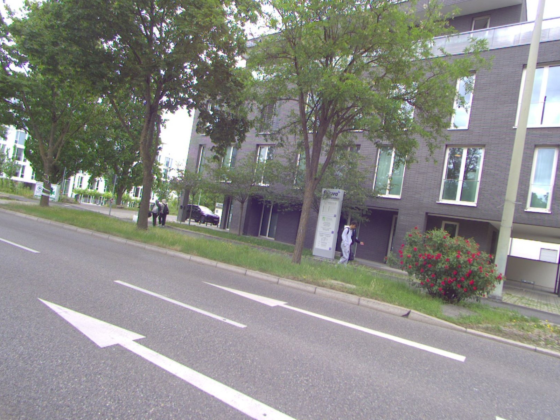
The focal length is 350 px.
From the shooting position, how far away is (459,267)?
282 inches

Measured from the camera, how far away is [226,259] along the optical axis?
9.42 meters

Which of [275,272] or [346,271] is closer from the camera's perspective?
[275,272]

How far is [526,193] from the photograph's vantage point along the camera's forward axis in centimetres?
1404

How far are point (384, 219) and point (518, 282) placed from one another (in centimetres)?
1075

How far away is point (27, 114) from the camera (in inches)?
860

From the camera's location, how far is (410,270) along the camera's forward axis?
7.60m

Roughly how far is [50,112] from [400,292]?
20.2 m

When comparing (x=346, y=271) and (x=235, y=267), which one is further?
(x=346, y=271)

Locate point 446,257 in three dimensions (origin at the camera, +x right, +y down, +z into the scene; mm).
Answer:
(3624, 1000, 7309)

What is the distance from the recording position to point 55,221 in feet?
46.9

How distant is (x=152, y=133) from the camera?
14.6 m

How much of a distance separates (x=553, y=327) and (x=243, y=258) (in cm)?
740

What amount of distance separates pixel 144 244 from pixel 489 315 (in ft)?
31.1

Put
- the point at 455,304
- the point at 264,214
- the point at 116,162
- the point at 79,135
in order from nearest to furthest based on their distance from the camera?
the point at 455,304
the point at 79,135
the point at 264,214
the point at 116,162

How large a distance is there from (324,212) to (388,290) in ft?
26.4

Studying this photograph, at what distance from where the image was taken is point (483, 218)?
14.9 metres

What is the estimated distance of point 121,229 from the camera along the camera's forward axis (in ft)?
43.9

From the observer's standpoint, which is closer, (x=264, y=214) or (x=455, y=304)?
(x=455, y=304)

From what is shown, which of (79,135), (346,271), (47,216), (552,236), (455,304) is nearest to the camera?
(455,304)

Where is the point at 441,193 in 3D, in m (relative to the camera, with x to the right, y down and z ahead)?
(7.85, -0.76, 16.38)

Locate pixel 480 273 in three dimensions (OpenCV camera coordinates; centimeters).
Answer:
(424, 130, 708)

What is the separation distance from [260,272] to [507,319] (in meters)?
5.58
